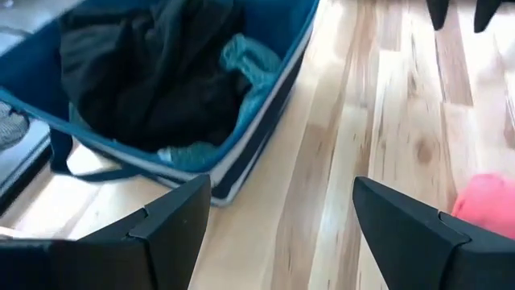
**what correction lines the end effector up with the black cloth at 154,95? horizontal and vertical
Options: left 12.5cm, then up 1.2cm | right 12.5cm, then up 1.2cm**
left 12.5cm, then up 1.2cm

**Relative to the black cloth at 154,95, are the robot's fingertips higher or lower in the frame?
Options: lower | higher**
lower

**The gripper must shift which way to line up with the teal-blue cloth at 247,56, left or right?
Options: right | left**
left

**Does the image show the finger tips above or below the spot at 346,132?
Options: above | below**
below

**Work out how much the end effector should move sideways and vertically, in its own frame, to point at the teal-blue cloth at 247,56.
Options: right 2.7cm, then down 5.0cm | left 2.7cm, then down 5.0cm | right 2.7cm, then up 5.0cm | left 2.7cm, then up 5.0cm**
left 2.7cm, then up 5.0cm

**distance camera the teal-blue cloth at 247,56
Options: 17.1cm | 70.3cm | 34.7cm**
34.7cm

